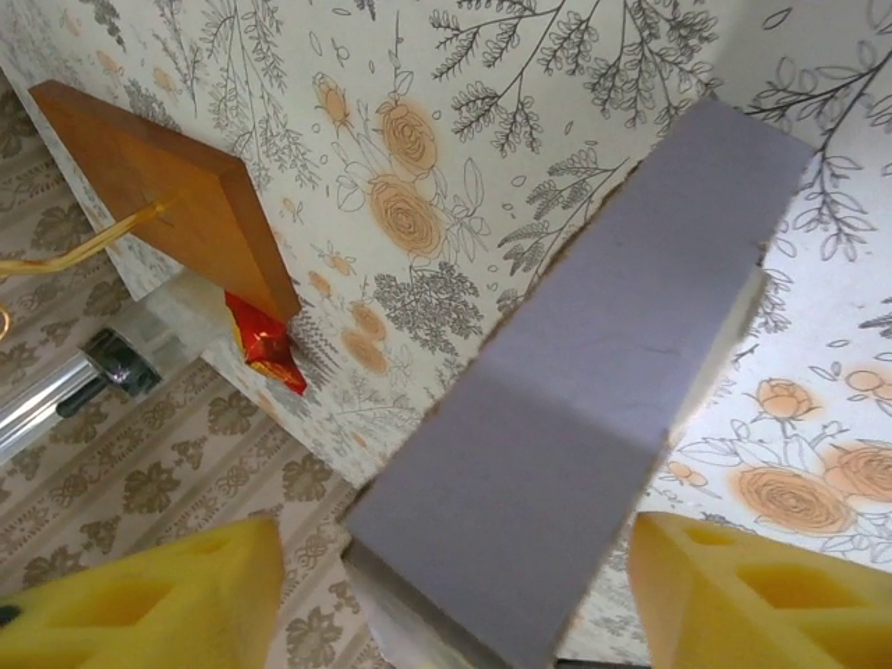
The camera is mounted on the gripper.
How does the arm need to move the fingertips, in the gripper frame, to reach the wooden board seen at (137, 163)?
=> left: 7.8 inches / up: 1.0 inches / forward: 11.3 inches
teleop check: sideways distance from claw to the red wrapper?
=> left: 5.2 inches
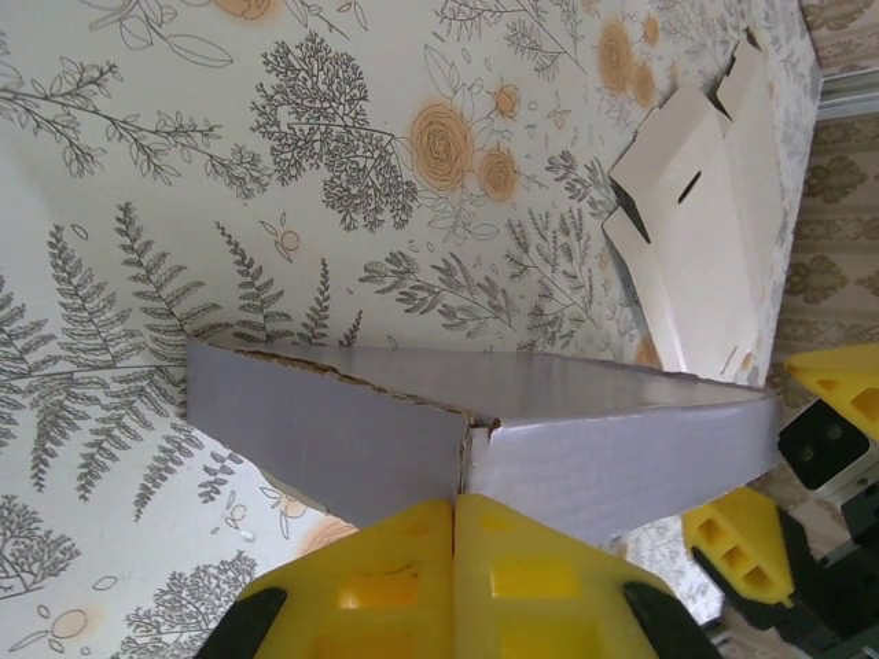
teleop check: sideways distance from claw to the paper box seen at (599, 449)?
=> right: 1.3 inches
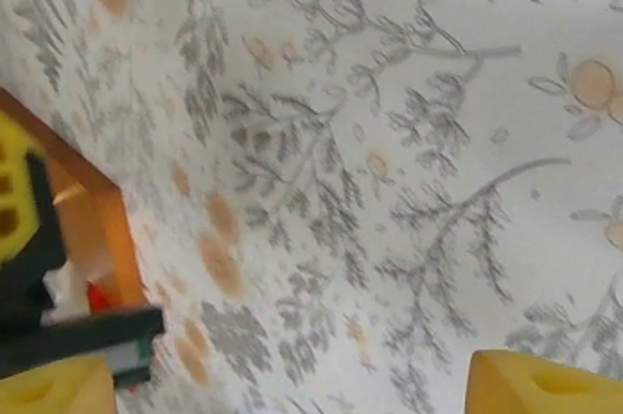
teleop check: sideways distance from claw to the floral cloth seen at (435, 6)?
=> right: 1.7 inches
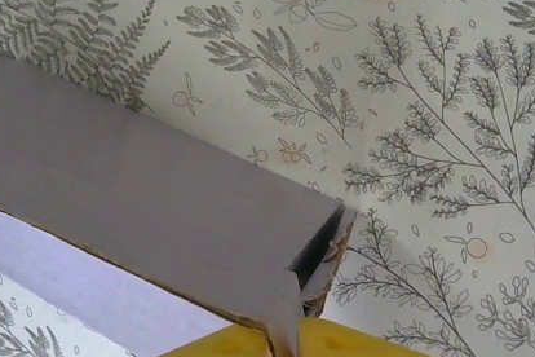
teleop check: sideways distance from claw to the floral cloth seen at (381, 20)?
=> right: 2.0 inches
